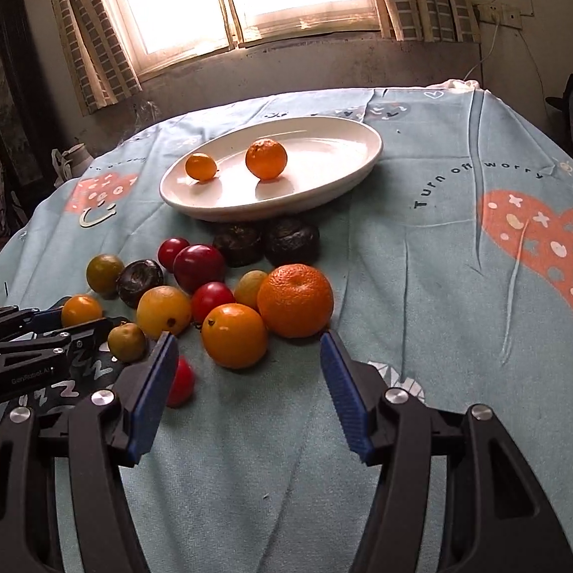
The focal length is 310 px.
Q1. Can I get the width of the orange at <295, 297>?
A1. Roughly 4 centimetres.

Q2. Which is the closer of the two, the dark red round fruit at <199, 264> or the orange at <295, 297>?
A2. The nearer one is the orange.

